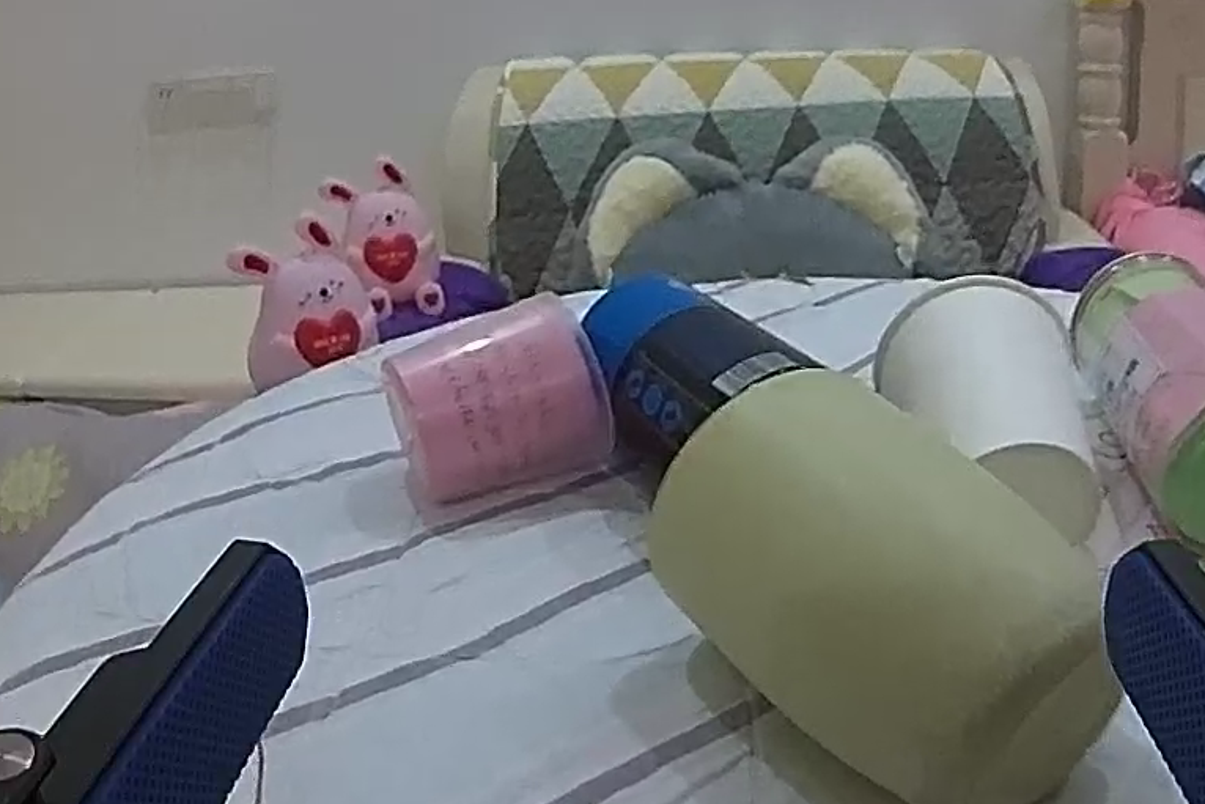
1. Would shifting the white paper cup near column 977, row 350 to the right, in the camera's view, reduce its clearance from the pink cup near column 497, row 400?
No.
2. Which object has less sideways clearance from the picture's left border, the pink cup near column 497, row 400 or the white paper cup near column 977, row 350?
The pink cup.
